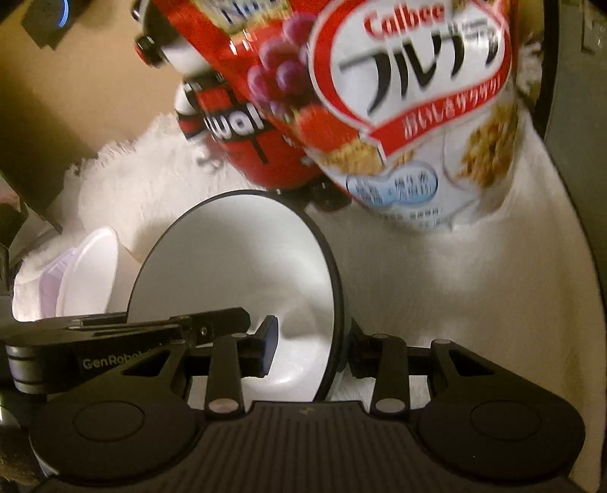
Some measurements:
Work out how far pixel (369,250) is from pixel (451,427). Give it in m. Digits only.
0.183
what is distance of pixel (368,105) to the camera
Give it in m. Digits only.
0.131
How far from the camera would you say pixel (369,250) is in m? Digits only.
0.222
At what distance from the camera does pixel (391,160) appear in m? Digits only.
0.151
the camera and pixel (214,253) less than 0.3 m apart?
Yes.
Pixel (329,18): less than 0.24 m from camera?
Yes.
